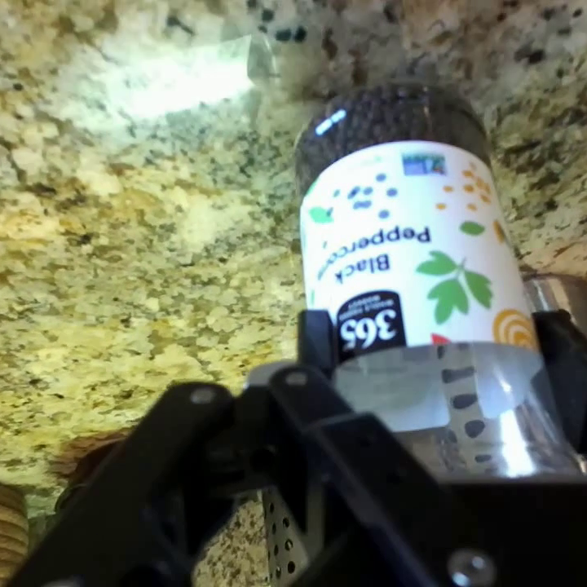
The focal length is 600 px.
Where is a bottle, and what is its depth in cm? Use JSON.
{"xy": [413, 282], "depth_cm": 14.5}
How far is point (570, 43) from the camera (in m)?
0.215
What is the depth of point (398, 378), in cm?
13.9
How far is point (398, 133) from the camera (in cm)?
16.7
